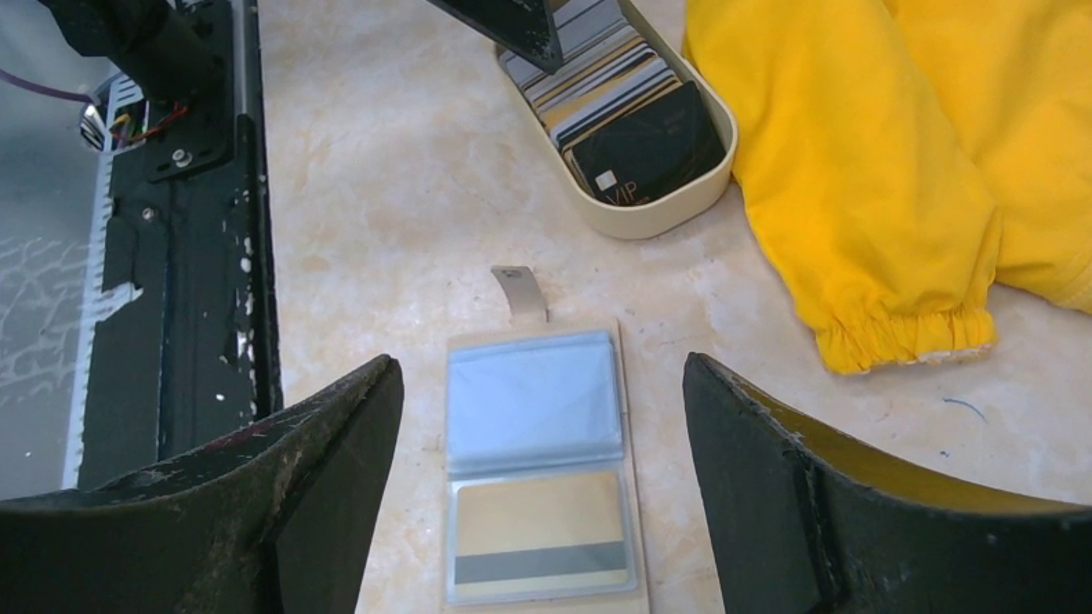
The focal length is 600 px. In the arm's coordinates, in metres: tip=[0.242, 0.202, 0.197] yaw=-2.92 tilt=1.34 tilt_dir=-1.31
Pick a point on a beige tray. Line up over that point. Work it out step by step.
Beige tray: pixel (641, 221)
Where the gripper would land: (600, 481)
Offset right in the picture: about 0.030 m
Offset up in the picture: about 0.139 m
Picture right, in the arm's axes = (cos(yaw), sin(yaw)) = (cos(-2.92), sin(-2.92)) = (-0.976, -0.220)
Picture up, in the arm's axes = (-sin(yaw), cos(yaw)) = (0.220, -0.976)
Move = offset right * picture right + offset up * picture up = 0.030 * (-0.976, -0.220) + 0.139 * (0.220, -0.976) = (0.001, -0.142) m
Goal = tip + move = (0.242, 0.202) + (0.001, -0.142) = (0.243, 0.060) m
Distance to move = sqrt(0.001^2 + (-0.142)^2) = 0.142 m
Lined up to begin with (within 0.02 m)? 0.142 >= 0.02, so no
